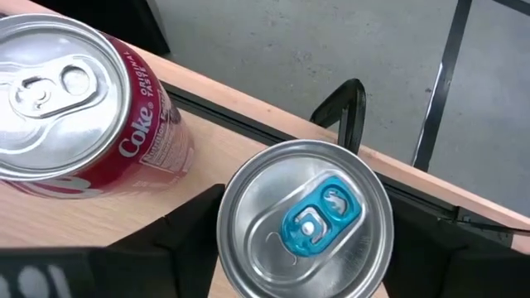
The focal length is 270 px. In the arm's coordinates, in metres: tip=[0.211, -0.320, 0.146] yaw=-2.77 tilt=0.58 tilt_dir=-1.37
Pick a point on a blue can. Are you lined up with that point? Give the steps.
Blue can: pixel (306, 223)
Where the gripper would land: (294, 196)
Error right in the image ≈ -0.003 m
Error up in the image ≈ -0.008 m
Image right, in the arm's axes = (cos(yaw), sin(yaw)) = (cos(-2.77), sin(-2.77)) = (-0.932, -0.363)
Image up, in the arm's axes = (-sin(yaw), cos(yaw)) = (0.363, -0.932)
Move = error right · image right + error up · image up = -0.003 · (-0.932, -0.363) + (-0.008) · (0.363, -0.932) = (0.000, 0.009) m
Goal = tip + move = (0.211, -0.320) + (0.000, 0.009) = (0.211, -0.311) m
Length of the move = √(0.000² + 0.009²) = 0.009 m
Lined up (within 0.02 m)? 0.009 < 0.02, so yes
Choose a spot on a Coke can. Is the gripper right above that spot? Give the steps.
Coke can: pixel (79, 108)
Where the gripper would land: (294, 196)
Error right in the image ≈ -0.074 m
Error up in the image ≈ 0.027 m
Image right, in the arm's axes = (cos(yaw), sin(yaw)) = (cos(-2.77), sin(-2.77)) = (-0.932, -0.363)
Image up, in the arm's axes = (-sin(yaw), cos(yaw)) = (0.363, -0.932)
Move = error right · image right + error up · image up = -0.074 · (-0.932, -0.363) + 0.027 · (0.363, -0.932) = (0.079, 0.002) m
Goal = tip + move = (0.211, -0.320) + (0.079, 0.002) = (0.290, -0.318) m
Length of the move = √(0.079² + 0.002²) = 0.079 m
Lined up (within 0.02 m)? 0.079 ≥ 0.02, so no
